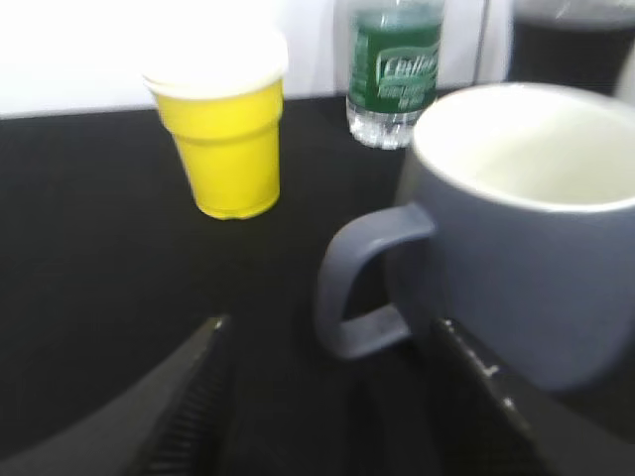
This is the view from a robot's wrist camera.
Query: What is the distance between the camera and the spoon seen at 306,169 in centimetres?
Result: I don't see any spoon in this image.
Query: Locate the gray cup and estimate the distance from the camera (centimetres).
Result: 526,249, 13 cm
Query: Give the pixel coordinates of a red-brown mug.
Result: I can't find the red-brown mug in this picture.
